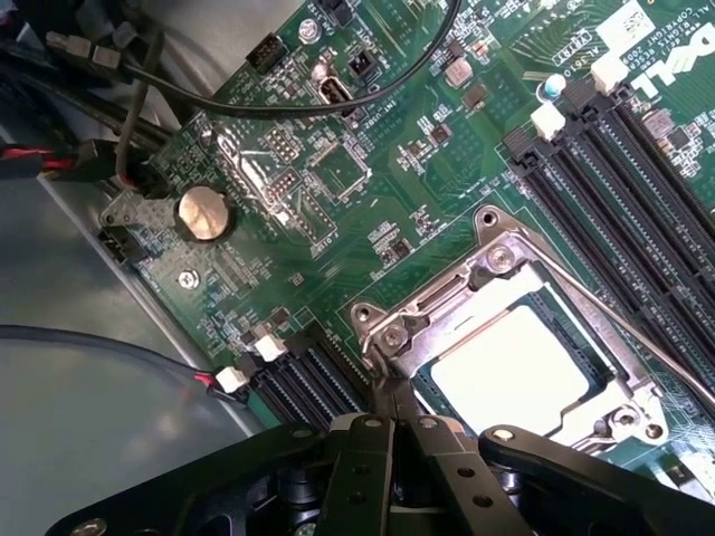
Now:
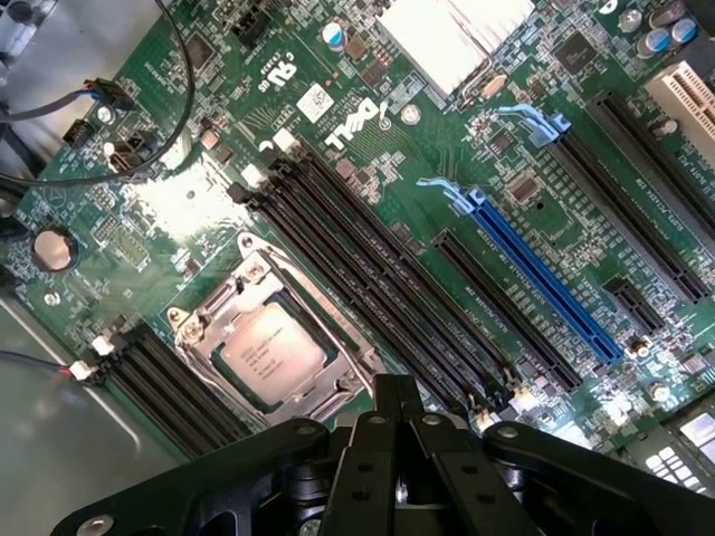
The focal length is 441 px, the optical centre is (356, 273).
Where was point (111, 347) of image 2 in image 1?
[280, 352]
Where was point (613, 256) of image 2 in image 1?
out of view
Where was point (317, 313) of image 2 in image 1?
[582, 324]
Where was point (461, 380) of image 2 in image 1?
out of view
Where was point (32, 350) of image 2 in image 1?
[160, 345]
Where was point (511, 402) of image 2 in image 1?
out of view
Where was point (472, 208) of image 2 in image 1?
out of view
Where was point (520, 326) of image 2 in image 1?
out of view
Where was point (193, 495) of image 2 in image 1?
on the gripper
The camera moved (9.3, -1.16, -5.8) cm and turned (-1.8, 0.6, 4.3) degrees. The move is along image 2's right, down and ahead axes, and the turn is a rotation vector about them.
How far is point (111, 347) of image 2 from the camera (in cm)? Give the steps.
Match in image 1: (280, 352)
Lens distortion: small
Corrected for the turn = (280, 352) rotated by (1.8, -0.6, -4.3) degrees = (281, 344)
Shift in x = 281 - 111 = 170 px
Pixels from centre = 281 - 356 = -75 px
Depth = (focal length × move right - pixels from centre × move ahead) / shift = (441 × 9.3 - (-75) × (-5.8)) / 170 = (4101.3 - 435) / 170 = 3666.3 / 170 = 21.6 cm
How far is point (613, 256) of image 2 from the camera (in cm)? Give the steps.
Match in image 1: out of view, so can't triangulate
Depth ≈ 18.5 cm
